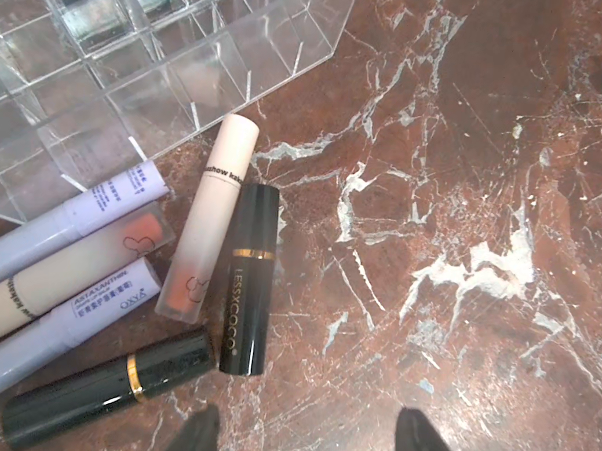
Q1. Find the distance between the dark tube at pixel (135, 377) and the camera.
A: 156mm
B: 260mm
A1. A

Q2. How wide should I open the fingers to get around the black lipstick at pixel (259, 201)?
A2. 19mm

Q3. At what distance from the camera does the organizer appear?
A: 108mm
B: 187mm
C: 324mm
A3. B

